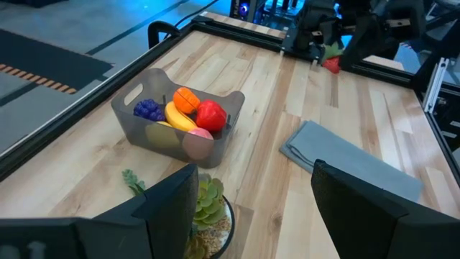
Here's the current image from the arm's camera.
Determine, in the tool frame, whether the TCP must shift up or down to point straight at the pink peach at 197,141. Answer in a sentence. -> Shift down.
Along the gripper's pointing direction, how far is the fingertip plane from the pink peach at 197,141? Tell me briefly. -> Approx. 22.9 centimeters.
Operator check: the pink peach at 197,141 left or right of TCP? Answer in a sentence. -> Pretty sure it's left.
